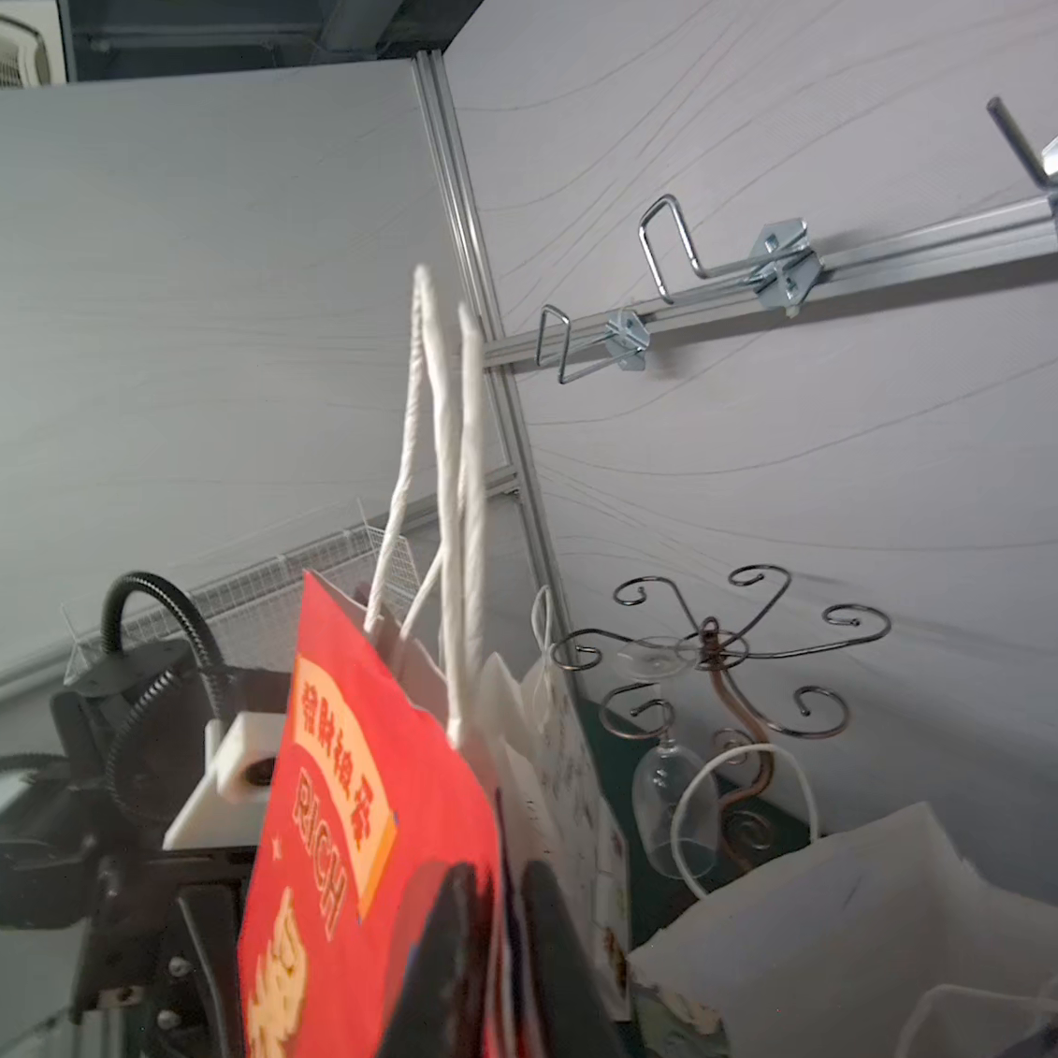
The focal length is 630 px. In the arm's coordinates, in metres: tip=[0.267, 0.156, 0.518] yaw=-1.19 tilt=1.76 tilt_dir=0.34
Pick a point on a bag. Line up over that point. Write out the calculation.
Bag: pixel (862, 984)
Where the gripper would land: (493, 899)
Offset right in the image ≈ 0.168 m
Offset up in the image ≈ 0.229 m (measured parallel to the ground, though from here the point appears below the landing spot)
Image right, in the arm's axes = (cos(yaw), sin(yaw)) = (cos(-1.19), sin(-1.19)) = (0.372, -0.928)
Image up, in the arm's axes = (-sin(yaw), cos(yaw)) = (0.928, 0.372)
Move = offset right · image right + offset up · image up = 0.168 · (0.372, -0.928) + 0.229 · (0.928, 0.372) = (0.275, -0.071) m
New position = tip + move = (0.267, 0.156) + (0.275, -0.071) = (0.542, 0.085) m
Distance to move = √(0.275² + (-0.071)²) = 0.284 m
Already lined up (within 0.02 m)? 0.284 ≥ 0.02, so no
